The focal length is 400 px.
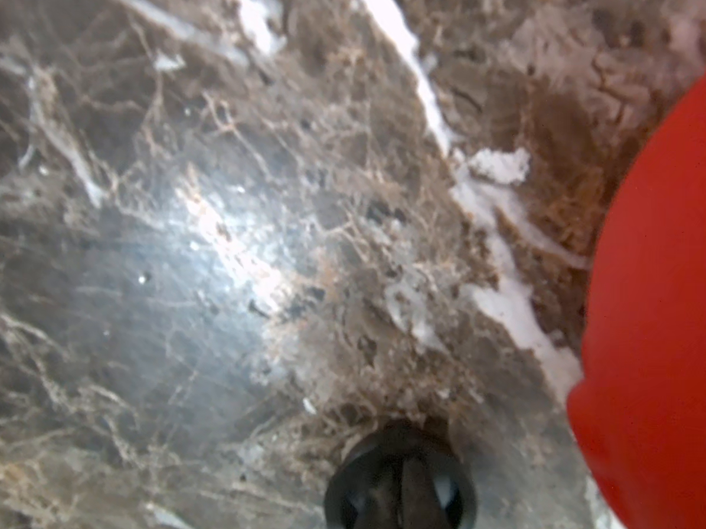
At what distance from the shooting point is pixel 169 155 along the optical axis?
8.4cm

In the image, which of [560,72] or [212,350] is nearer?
[560,72]

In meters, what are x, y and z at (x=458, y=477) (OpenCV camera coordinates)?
(0.025, 0.045, 0.089)

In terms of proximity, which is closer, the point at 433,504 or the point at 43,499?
the point at 433,504

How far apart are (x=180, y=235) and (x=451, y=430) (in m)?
0.07

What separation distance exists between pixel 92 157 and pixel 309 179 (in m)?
0.04

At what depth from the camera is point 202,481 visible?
4.06 inches

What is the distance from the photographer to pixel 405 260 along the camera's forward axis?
8.5 cm

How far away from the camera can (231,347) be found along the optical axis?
0.09 metres

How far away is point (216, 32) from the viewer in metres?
0.08

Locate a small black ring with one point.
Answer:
(337, 509)

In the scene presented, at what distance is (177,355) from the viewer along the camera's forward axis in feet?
0.31

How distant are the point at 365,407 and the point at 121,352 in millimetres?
56

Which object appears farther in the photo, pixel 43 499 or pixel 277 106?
pixel 43 499

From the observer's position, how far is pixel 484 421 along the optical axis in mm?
93

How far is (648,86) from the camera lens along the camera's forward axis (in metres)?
0.07

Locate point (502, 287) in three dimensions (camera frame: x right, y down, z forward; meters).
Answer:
(0.033, 0.005, 0.084)

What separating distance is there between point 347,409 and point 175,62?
7.7 cm
